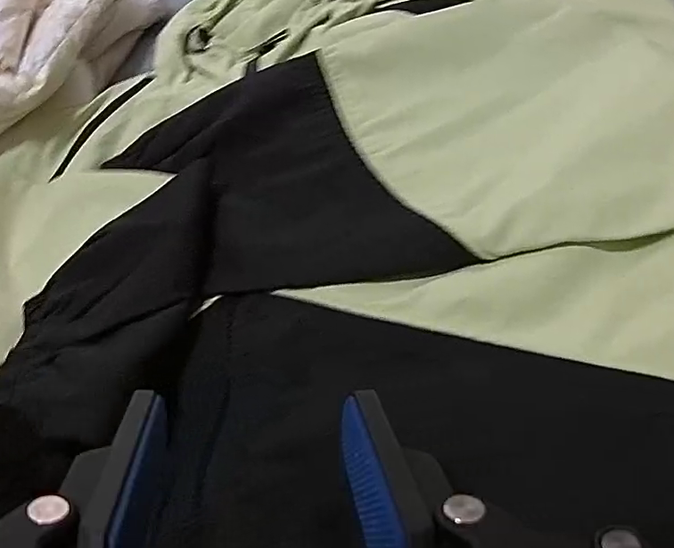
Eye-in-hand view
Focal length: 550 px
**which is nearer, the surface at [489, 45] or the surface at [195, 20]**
The surface at [489, 45]

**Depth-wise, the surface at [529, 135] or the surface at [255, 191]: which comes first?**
The surface at [529, 135]

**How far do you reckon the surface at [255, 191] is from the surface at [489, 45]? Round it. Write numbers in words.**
Eighteen centimetres

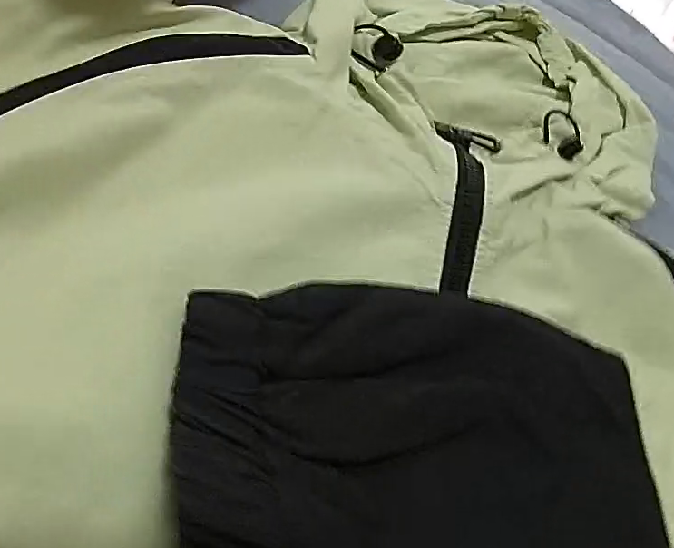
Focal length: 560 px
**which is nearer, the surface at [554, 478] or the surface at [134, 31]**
The surface at [554, 478]

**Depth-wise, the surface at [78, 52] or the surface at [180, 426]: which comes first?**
The surface at [180, 426]

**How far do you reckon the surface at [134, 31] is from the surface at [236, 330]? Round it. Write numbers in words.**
Sixteen centimetres

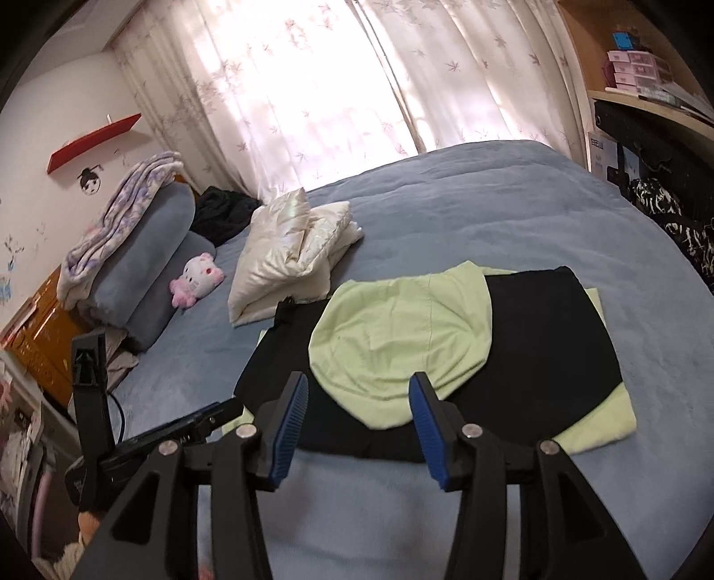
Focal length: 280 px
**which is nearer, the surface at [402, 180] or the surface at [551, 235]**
The surface at [551, 235]

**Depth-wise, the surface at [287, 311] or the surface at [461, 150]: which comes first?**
The surface at [287, 311]

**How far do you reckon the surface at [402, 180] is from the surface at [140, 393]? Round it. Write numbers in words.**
One hundred twelve centimetres

